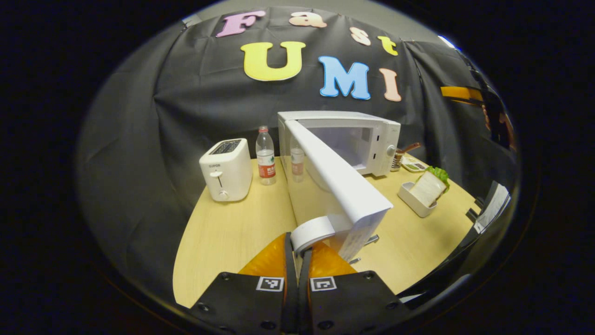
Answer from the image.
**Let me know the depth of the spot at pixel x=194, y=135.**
Roughly 61.1 centimetres.

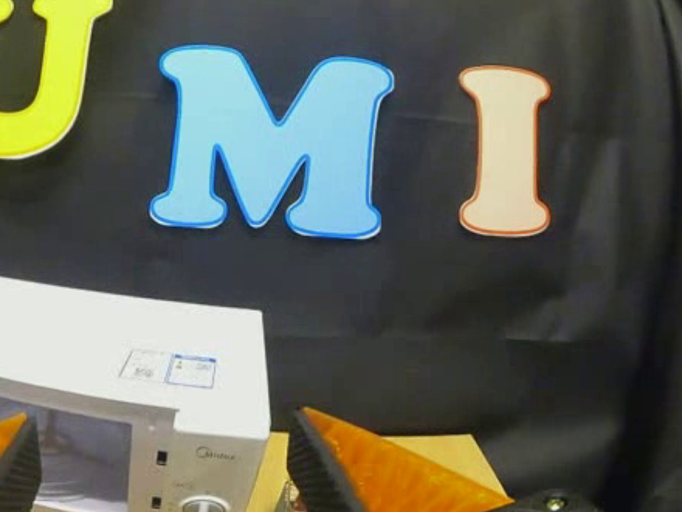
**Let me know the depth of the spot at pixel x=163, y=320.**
Roughly 56.2 centimetres.

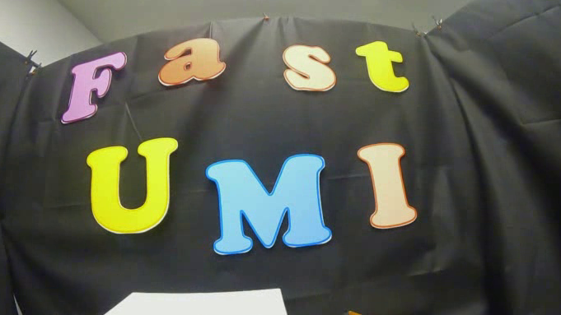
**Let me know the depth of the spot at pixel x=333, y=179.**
Roughly 78.6 centimetres.

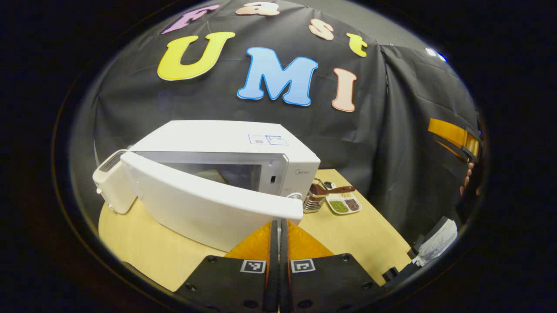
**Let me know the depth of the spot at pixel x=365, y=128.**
Roughly 74.6 centimetres.

